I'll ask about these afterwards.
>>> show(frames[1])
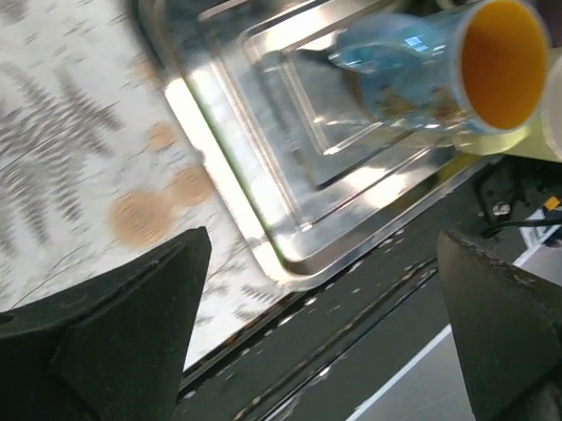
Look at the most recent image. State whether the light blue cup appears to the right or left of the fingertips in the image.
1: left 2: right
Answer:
2
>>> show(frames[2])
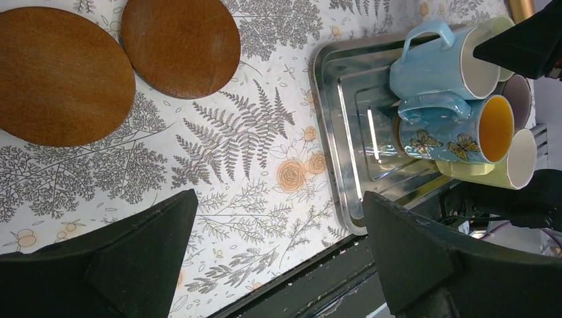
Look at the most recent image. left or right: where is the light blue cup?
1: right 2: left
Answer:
1
